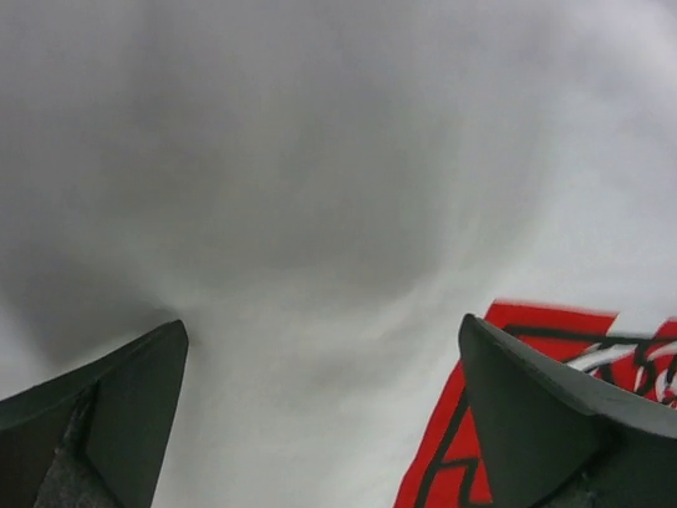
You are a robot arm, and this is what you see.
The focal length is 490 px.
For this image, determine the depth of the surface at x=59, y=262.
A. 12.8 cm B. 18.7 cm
A. 12.8 cm
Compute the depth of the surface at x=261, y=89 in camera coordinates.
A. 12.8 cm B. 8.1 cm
A. 12.8 cm
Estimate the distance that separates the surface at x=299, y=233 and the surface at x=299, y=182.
1.6 cm.
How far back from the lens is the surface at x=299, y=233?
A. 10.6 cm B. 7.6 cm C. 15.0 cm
C. 15.0 cm
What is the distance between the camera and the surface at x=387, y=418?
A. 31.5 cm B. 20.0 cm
B. 20.0 cm
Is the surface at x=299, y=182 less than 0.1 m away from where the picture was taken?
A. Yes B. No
B. No
